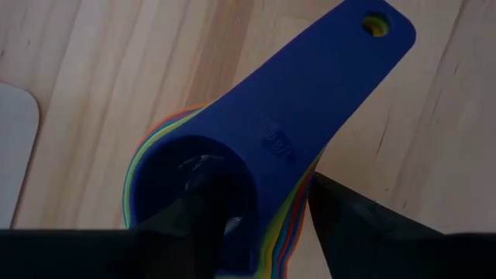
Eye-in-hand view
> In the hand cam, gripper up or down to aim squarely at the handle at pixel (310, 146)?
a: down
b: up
b: up
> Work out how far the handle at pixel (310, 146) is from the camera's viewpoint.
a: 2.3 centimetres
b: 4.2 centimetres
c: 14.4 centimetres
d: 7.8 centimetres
d: 7.8 centimetres
